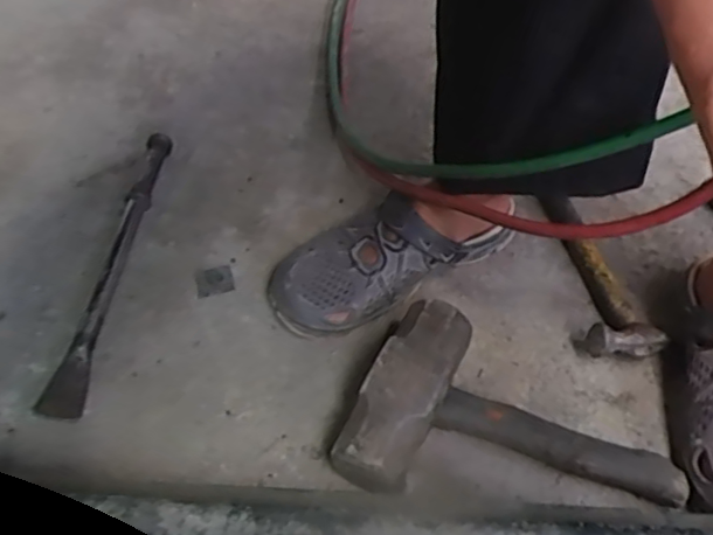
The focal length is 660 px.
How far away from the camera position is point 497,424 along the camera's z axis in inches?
20.28

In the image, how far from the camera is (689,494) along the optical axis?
1.617ft

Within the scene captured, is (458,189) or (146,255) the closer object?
(458,189)

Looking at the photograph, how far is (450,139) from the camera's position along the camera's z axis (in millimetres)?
585

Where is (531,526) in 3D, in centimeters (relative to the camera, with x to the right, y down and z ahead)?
(11.2, 16.7, 42.5)

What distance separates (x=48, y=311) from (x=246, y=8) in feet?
1.907

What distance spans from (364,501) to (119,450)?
0.734 feet

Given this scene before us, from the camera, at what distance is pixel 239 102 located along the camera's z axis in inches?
32.91

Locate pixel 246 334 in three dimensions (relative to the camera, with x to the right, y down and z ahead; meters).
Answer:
(-0.104, 0.063, 0.621)

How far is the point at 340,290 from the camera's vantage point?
0.603 m

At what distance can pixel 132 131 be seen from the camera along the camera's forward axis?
2.654ft

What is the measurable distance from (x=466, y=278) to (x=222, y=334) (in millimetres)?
244

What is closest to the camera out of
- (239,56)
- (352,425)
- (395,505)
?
(395,505)

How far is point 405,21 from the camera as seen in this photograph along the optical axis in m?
0.948

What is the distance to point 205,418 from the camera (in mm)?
564

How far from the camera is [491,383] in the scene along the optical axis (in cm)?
58.1

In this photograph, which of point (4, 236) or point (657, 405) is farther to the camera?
point (4, 236)

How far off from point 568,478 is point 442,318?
0.161 m

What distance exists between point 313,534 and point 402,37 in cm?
70.3

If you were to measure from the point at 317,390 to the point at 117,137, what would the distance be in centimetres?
42.8

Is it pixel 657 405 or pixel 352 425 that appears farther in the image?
pixel 657 405

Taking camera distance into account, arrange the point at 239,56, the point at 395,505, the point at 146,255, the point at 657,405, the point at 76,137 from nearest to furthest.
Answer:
1. the point at 395,505
2. the point at 657,405
3. the point at 146,255
4. the point at 76,137
5. the point at 239,56

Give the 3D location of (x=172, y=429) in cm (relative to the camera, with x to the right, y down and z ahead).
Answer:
(-15.6, 13.8, 56.1)
